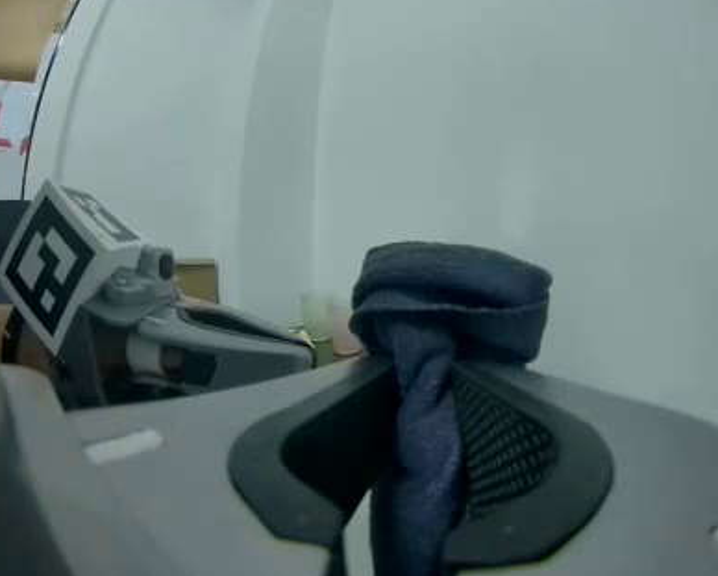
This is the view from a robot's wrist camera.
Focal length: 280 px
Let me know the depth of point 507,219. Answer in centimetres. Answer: 33.4 cm
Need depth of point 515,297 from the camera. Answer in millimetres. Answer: 96 mm
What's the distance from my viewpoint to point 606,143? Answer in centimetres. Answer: 21.2 cm
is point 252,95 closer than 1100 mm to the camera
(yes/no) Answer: yes
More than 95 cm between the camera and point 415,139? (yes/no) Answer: no
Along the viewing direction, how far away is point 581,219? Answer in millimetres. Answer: 254 mm
